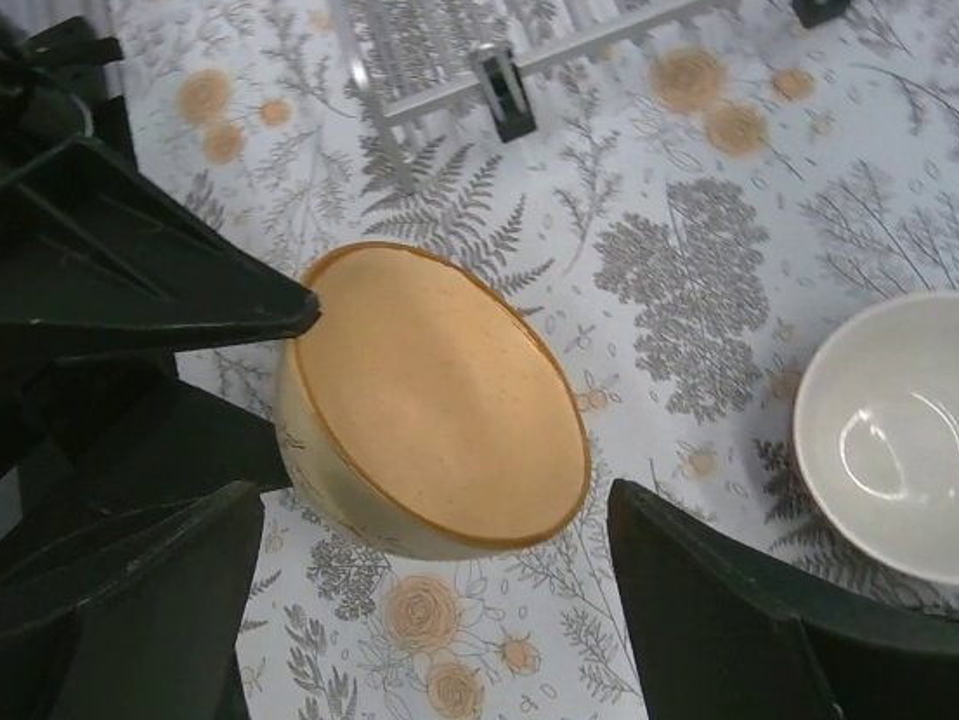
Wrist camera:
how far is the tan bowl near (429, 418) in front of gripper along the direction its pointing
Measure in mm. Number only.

59

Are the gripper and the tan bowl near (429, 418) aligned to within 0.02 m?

no

